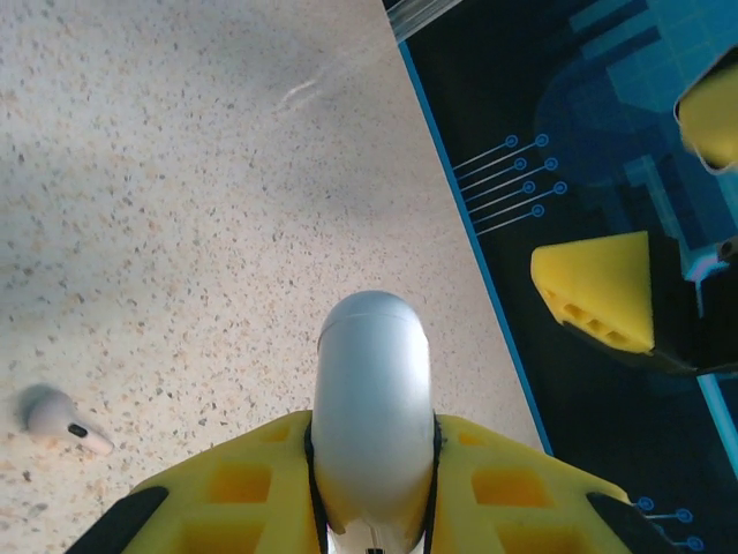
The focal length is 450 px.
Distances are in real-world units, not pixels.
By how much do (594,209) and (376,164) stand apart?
33.3 centimetres

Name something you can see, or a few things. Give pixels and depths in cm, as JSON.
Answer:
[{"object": "case", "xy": [371, 394], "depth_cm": 7.0}]

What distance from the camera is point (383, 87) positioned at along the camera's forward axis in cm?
55.5

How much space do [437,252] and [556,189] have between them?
0.23 meters

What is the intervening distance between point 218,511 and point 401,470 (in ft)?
0.09

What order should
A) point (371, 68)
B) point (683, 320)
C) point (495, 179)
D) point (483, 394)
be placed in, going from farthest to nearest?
point (495, 179), point (371, 68), point (483, 394), point (683, 320)

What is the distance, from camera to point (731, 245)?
0.20m

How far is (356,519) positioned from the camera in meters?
0.07

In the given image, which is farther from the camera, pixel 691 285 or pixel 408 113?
pixel 408 113

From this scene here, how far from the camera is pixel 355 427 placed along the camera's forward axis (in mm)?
68

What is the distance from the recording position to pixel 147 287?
0.21m

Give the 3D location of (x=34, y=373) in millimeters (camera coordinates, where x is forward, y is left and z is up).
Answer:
(165, 125, -36)

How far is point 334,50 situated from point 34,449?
44.6cm

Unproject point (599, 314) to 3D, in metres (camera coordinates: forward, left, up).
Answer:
(0.197, -0.101, -0.017)

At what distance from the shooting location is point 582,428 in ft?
2.08

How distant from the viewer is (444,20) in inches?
27.43

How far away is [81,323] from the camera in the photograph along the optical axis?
0.604ft

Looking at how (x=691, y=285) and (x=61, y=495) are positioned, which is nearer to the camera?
(x=61, y=495)
